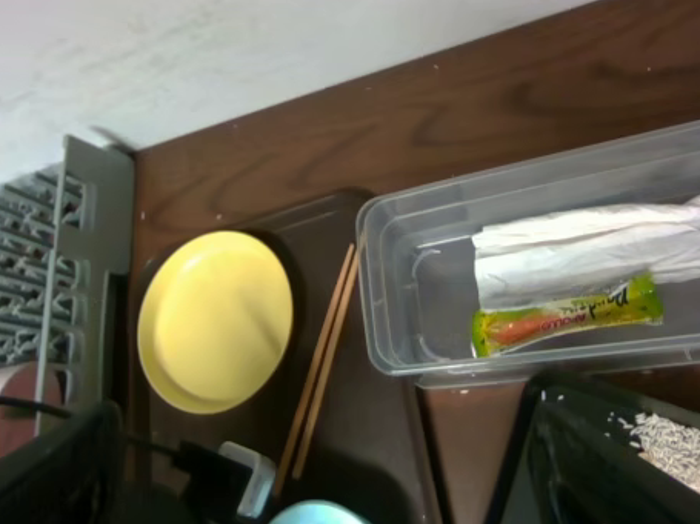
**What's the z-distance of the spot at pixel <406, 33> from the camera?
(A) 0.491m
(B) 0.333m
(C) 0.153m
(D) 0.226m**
A

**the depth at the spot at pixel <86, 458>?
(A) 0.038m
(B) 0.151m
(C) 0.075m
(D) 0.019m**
C

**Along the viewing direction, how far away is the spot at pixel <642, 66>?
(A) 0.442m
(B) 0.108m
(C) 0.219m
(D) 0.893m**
A

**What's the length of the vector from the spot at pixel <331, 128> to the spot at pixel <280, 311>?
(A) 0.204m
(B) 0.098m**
A

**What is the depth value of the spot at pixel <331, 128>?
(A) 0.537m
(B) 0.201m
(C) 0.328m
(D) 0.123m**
A

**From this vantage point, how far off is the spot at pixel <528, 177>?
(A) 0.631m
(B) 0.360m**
B

